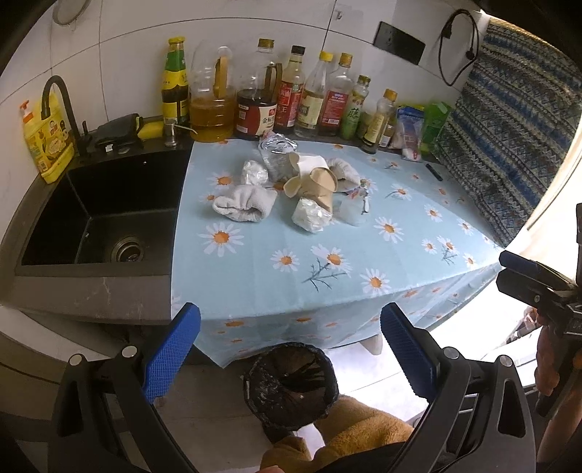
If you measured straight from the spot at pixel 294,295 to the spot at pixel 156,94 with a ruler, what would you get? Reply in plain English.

The distance is about 60.0 centimetres.

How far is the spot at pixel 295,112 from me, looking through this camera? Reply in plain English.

About 51.3 centimetres from the camera.

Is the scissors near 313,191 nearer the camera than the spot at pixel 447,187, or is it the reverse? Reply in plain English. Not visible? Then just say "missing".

missing

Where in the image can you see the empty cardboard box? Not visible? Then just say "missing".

missing

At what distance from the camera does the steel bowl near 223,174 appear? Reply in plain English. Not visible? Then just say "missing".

missing

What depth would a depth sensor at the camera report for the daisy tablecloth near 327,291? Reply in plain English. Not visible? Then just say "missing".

Around 30.9 centimetres.

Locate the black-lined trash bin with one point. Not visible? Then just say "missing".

291,382

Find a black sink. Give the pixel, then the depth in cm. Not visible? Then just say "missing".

102,218, 50.2 centimetres

